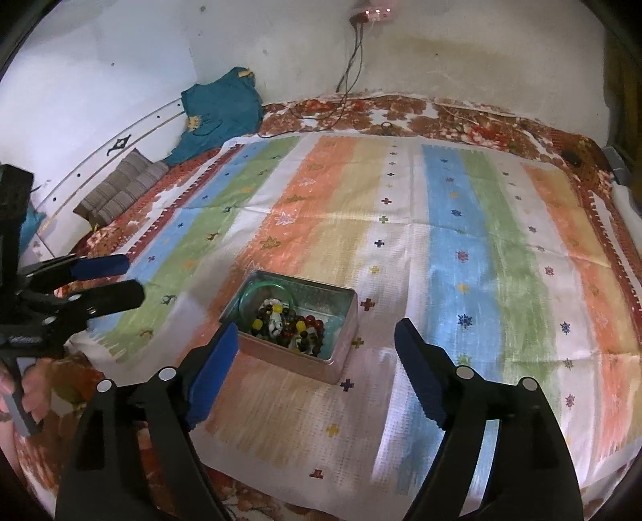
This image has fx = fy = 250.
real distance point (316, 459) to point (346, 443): 35 millimeters
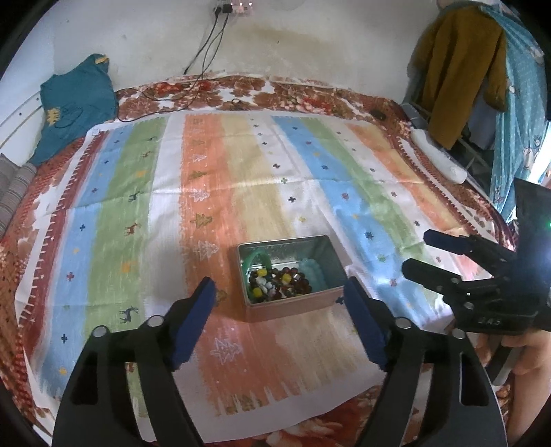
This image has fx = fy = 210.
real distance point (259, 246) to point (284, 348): 147 millimeters
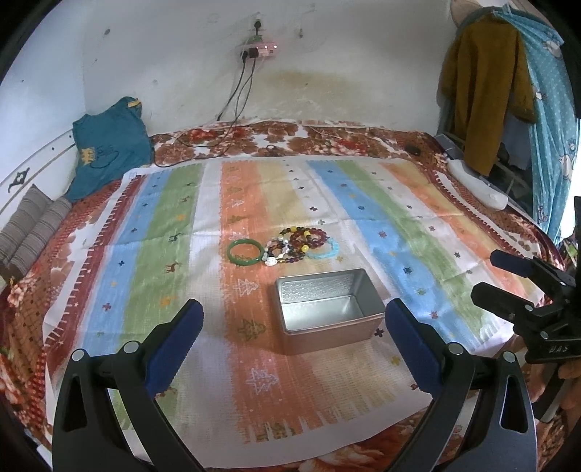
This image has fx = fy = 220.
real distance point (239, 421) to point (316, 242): 362 millimeters
